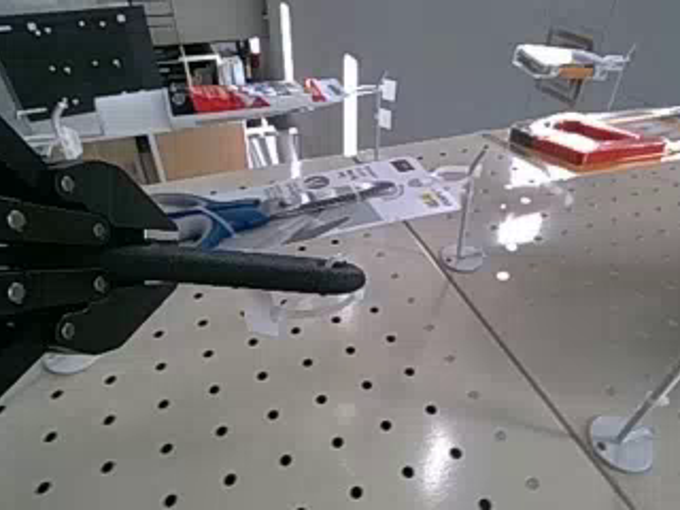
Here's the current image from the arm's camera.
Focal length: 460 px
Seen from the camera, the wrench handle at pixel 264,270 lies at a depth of 0.12 metres.
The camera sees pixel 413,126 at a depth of 3.20 metres.
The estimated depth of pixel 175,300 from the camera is 0.34 metres.
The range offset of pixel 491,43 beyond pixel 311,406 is 1.96 metres.
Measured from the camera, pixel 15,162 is 0.10 metres away.
